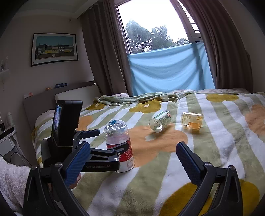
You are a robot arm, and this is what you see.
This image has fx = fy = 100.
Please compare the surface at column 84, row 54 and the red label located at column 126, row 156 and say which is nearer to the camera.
The red label located at column 126, row 156
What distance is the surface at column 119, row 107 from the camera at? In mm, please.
873 millimetres
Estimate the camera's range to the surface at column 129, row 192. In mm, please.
164 millimetres
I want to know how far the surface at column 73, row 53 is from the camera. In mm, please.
1135 millimetres
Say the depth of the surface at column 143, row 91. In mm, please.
1360 millimetres
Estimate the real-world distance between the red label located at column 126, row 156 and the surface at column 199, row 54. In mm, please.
1301 millimetres
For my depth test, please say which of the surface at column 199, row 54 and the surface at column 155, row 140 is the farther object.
The surface at column 199, row 54
